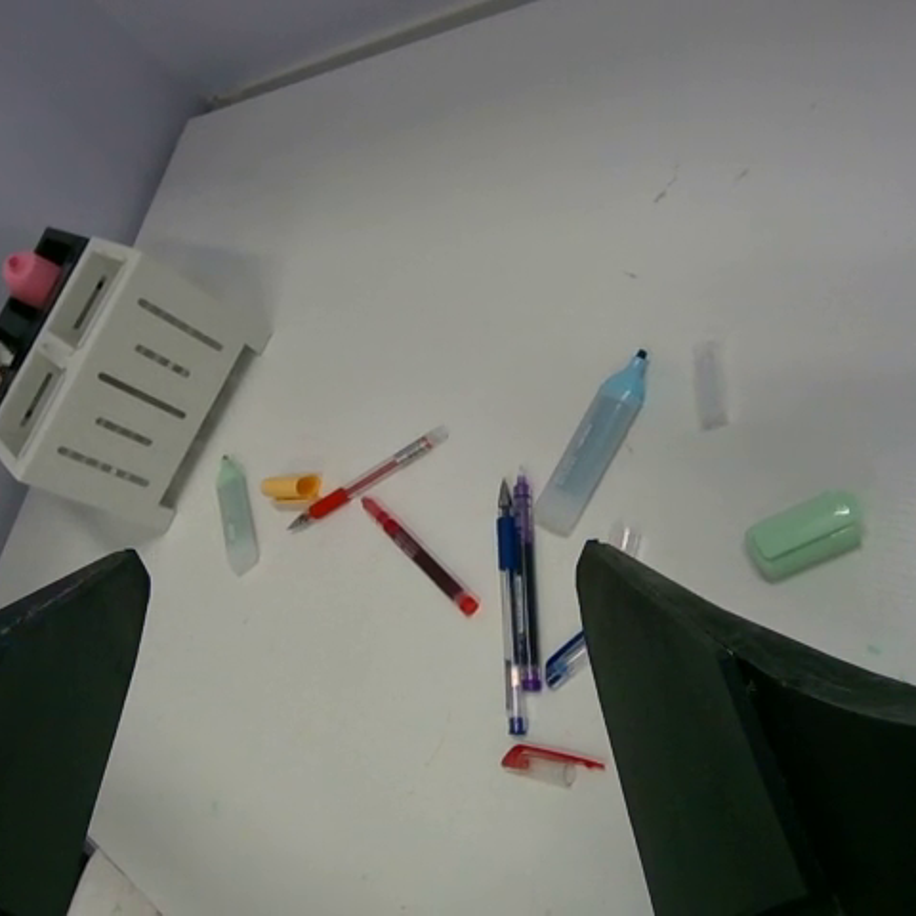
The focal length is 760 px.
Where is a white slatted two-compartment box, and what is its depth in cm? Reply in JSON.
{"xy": [98, 409], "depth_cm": 55.5}
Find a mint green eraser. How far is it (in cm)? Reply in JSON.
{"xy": [817, 529], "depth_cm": 30.4}
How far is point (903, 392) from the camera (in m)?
0.314
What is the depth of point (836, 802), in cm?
6.3
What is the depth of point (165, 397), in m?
0.585
